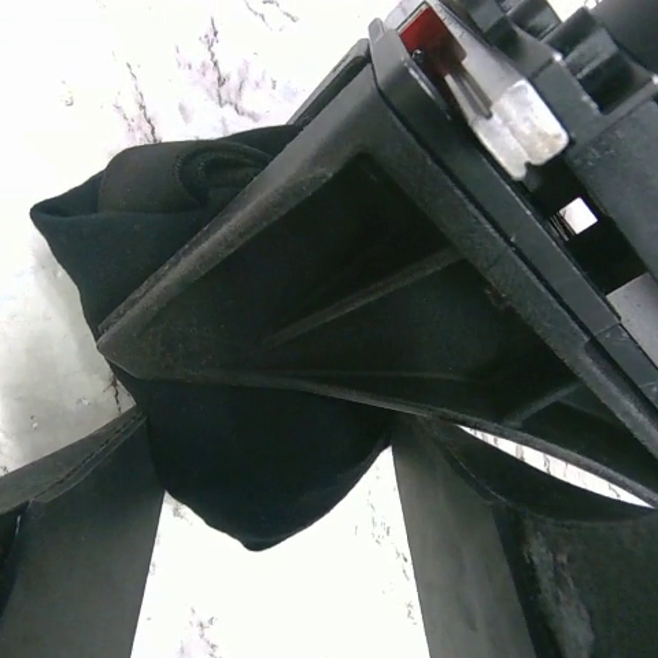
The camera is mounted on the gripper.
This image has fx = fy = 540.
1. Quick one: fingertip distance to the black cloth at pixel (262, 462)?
2.6 centimetres
